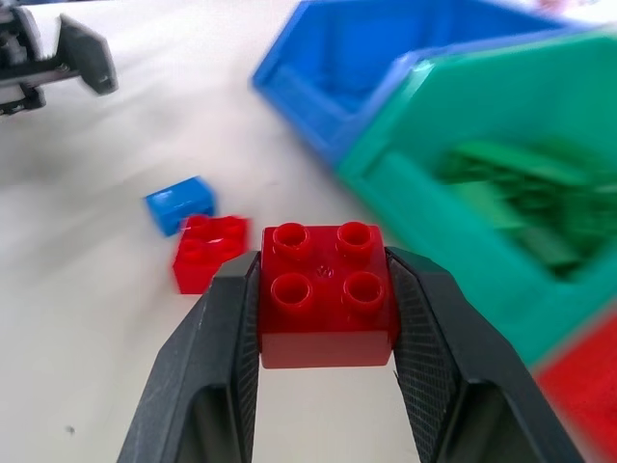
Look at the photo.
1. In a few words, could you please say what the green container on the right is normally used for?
Storing or sorting small items
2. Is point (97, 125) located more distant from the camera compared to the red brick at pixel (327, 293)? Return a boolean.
true
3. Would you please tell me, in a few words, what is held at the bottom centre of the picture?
A red toy brick with studs
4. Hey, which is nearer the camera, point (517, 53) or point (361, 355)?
point (361, 355)
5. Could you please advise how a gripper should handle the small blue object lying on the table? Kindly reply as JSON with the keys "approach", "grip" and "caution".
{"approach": "Come down from above with the jaws open", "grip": "Close gently on two opposite sides", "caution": "Avoid bumping the neighbouring object while closing"}
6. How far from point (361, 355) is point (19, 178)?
262mm
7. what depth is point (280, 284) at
86mm
